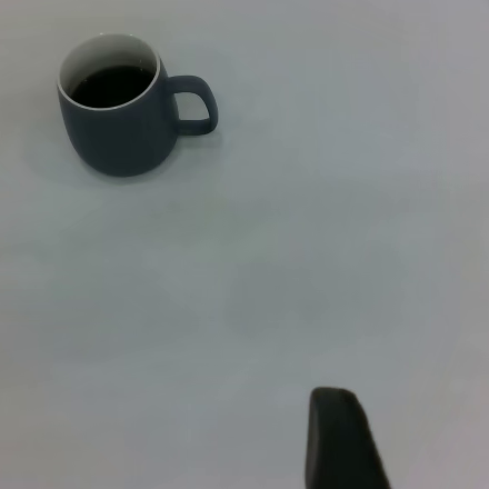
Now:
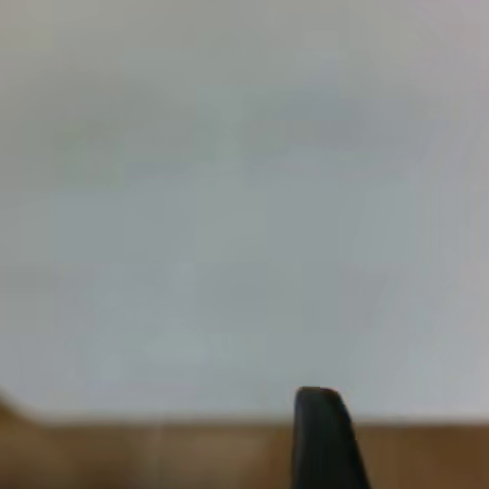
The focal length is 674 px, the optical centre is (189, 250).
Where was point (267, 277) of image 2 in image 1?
[253, 418]
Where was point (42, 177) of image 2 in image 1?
[39, 345]
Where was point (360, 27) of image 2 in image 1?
[309, 194]
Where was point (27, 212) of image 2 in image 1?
[26, 379]
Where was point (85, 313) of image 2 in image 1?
[82, 471]
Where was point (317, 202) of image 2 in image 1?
[291, 345]
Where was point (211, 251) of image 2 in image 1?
[199, 399]
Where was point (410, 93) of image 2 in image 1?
[361, 244]
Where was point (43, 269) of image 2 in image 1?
[42, 431]
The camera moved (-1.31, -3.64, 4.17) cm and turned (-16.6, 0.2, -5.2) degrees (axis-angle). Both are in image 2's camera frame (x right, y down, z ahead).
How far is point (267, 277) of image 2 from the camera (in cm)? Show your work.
In image 1: (253, 418)
Lens distortion: small
Without the rotation = (253, 418) rotated by (16.6, -0.2, 5.2) degrees = (242, 224)
Disparity in y = 224 - 277 = -53 px
Pixels from centre = 224 - 250 = -26 px
Depth = (focal length * move down - pixels from centre * move ahead) / disparity = (674 * (-3.64) - (-26) * 4.17) / (-53) = (-2453.36 - (-108.42)) / (-53) = -2344.94 / (-53) = 44.2 cm
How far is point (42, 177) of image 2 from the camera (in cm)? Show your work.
In image 1: (39, 345)
Lens distortion: small
Without the rotation = (39, 345) rotated by (16.6, -0.2, 5.2) degrees = (37, 134)
Disparity in y = 134 - 177 = -43 px
Pixels from centre = 134 - 250 = -116 px
Depth = (focal length * move down - pixels from centre * move ahead) / disparity = (674 * (-3.64) - (-116) * 4.17) / (-43) = (-2453.36 - (-483.72)) / (-43) = -1969.64 / (-43) = 45.8 cm
